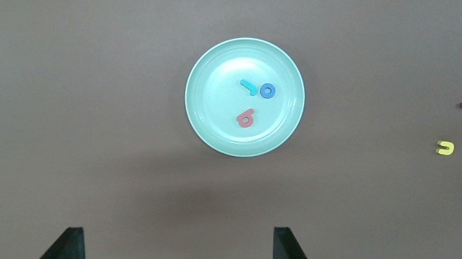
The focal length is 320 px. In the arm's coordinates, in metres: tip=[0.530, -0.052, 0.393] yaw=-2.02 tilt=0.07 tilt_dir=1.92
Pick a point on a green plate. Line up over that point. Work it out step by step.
Green plate: at (244, 93)
Spot straight below the gripper: (204, 119)
Error right in the picture ≈ 0.068 m
Error up in the picture ≈ 0.042 m
Picture right, in the arm's axes = (cos(yaw), sin(yaw)) = (cos(-2.02), sin(-2.02)) = (-0.434, -0.901)
Picture up, in the arm's axes = (-sin(yaw), cos(yaw)) = (0.901, -0.434)
Move = error right × picture right + error up × picture up = 0.068 × (-0.434, -0.901) + 0.042 × (0.901, -0.434) = (0.008, -0.079) m
Target = tip + move = (0.530, -0.052) + (0.008, -0.079) = (0.538, -0.131) m
Distance to move = √(0.008² + (-0.079)²) = 0.079 m
Lined up to begin with (within 0.02 m)? 0.079 ≥ 0.02, so no
